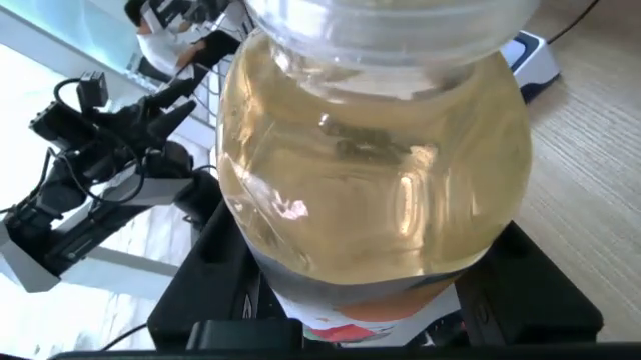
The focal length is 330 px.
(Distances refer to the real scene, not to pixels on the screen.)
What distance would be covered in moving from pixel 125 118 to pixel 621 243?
2.009ft

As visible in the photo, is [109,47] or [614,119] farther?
[109,47]

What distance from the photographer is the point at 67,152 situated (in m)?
0.448

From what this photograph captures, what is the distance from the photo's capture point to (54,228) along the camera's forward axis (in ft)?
1.640

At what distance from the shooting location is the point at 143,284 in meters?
1.444

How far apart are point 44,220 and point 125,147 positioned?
0.167 meters

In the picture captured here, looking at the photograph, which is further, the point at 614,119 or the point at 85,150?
the point at 85,150

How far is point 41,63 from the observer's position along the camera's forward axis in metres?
2.056

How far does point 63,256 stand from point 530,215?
66.2 centimetres

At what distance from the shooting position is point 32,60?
2.022 m

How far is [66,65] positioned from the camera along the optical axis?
2113 mm

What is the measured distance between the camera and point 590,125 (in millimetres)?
390

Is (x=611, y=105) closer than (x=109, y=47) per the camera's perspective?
Yes

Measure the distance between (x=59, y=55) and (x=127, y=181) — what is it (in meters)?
2.246

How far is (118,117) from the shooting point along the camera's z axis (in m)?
0.462

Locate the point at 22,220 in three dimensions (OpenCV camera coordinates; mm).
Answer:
(-426, 60, 466)

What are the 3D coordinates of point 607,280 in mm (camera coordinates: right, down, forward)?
(281, 100, 318)

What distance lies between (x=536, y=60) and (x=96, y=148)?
58.7cm

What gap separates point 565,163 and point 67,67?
269.2cm

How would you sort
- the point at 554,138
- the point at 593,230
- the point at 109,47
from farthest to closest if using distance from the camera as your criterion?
the point at 109,47 > the point at 554,138 > the point at 593,230

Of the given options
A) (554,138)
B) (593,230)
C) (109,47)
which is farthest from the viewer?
(109,47)

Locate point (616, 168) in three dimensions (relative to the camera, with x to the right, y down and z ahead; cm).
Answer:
(32.2, -1.1, 35.3)

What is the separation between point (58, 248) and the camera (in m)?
0.495
